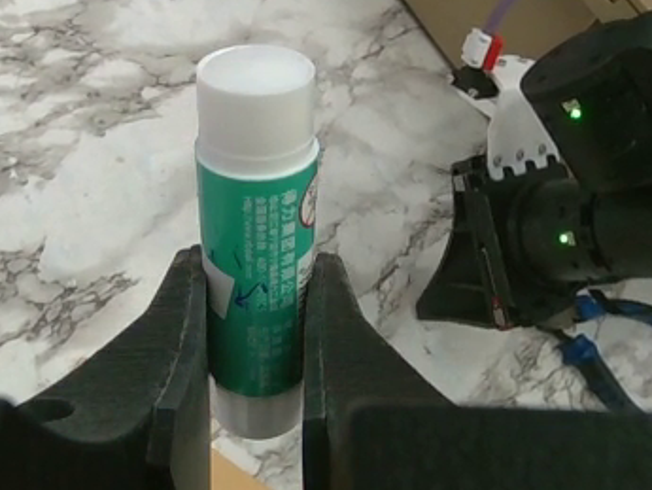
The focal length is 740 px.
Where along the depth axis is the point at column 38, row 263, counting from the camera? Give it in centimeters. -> The camera is 41.5 cm from the point at column 38, row 263.
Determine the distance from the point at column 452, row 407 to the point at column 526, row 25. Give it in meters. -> Looks like 0.576 m.
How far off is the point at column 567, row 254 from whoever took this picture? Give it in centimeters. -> The point at column 567, row 254 sits about 39.3 cm away.
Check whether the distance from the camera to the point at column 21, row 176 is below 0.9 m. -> yep
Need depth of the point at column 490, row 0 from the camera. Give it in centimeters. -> Somewhere near 57.9 cm.
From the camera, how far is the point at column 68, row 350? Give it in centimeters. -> Maybe 40.4 cm.
